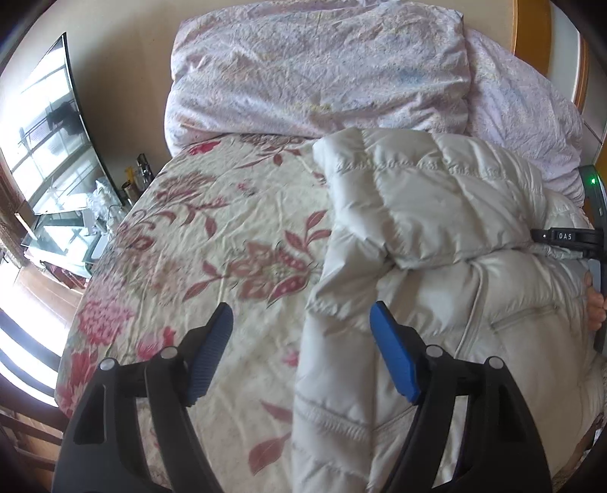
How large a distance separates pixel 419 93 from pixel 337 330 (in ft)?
1.311

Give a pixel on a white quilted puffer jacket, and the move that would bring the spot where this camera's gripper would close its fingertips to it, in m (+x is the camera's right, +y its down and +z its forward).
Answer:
[436,235], offset (0.117, -0.045, 0.047)

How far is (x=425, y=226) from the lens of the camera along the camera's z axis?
0.181m

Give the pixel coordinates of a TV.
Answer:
(49, 128)

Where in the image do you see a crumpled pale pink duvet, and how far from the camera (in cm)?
(318, 72), 32.9 cm

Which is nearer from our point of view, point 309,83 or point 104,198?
point 309,83

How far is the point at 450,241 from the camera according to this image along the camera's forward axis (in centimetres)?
17.6

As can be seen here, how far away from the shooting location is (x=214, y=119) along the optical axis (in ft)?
1.203

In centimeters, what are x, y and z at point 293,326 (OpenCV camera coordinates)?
(-0.7, 6.6, 18.5)

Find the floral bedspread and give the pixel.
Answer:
(213, 235)

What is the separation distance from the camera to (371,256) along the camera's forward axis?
0.175 m

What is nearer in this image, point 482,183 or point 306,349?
point 306,349

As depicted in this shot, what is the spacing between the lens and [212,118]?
14.41 inches

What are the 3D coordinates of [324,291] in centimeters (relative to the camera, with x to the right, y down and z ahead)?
(1.7, 3.4, 17.5)

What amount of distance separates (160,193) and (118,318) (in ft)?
0.653

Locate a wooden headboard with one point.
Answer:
[531, 30]

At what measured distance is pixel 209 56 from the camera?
1.083 ft

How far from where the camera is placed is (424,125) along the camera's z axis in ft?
1.085

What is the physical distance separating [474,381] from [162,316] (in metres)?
0.237

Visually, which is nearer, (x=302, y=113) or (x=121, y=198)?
(x=302, y=113)

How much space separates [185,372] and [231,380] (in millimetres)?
111

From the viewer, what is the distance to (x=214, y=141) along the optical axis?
15.85 inches
